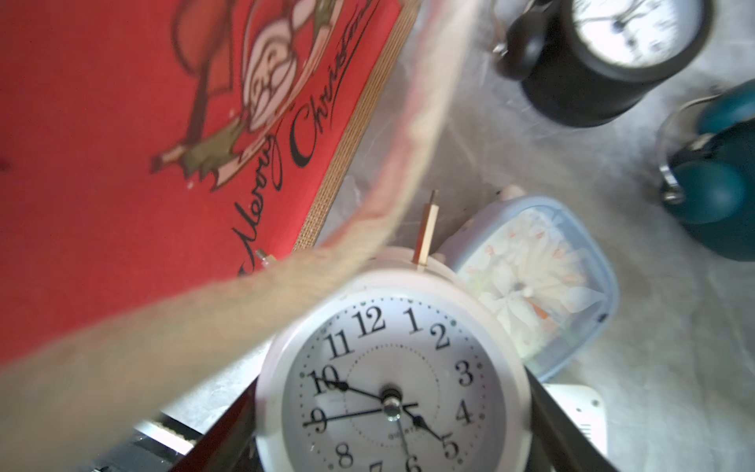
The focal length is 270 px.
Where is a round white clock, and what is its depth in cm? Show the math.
Position in the image: (391, 384)
Opposite edges: (265, 359), (518, 359)
Size in pixels = 518 - 265 = 253 px
Real size ~ 7.1 cm
Depth = focal length * real size / size in pixels = 270 * 7.1 / 253 = 7.6 cm
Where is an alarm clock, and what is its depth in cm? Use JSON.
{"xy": [588, 53], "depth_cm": 14.9}
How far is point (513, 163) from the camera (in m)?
0.194
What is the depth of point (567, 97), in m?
0.169
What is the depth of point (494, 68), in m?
0.196
